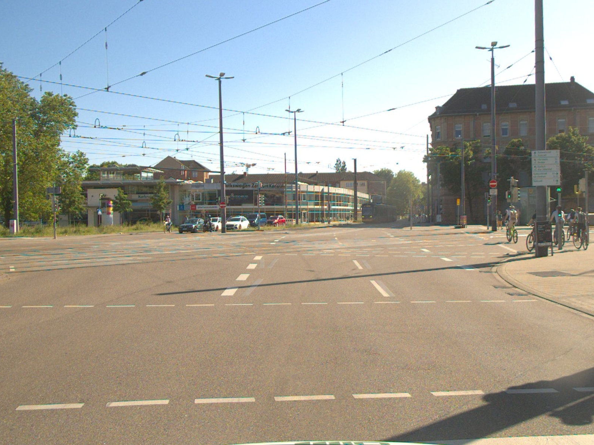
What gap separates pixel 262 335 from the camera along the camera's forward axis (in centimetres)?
793

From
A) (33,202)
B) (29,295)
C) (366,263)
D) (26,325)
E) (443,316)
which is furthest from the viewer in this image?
(33,202)

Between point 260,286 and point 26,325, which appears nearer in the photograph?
point 26,325

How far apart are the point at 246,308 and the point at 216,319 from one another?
1302 mm

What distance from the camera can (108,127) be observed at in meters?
27.0

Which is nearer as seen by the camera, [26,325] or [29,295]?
[26,325]

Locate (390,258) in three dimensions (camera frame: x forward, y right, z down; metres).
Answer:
(21.85, 3.41, 1.24)

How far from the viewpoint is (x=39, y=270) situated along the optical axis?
57.4ft

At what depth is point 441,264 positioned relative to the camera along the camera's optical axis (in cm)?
1934

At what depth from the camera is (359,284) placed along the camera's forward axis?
14.1 meters

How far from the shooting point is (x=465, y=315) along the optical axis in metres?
9.74

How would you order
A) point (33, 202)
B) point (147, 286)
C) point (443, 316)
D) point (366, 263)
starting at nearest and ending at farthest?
1. point (443, 316)
2. point (147, 286)
3. point (366, 263)
4. point (33, 202)

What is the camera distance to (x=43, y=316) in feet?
30.6

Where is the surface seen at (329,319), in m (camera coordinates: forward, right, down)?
(9.27, 0.50, 1.43)

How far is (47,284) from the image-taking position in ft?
45.9

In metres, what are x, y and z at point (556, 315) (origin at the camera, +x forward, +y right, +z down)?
(9.79, 4.28, 1.45)

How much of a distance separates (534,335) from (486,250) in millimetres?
18153

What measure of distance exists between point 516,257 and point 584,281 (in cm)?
751

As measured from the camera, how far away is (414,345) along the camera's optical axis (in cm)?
733

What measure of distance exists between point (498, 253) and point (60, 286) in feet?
54.1

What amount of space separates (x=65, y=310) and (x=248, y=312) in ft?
10.0

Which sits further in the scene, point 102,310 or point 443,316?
point 102,310

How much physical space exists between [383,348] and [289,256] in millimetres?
15033
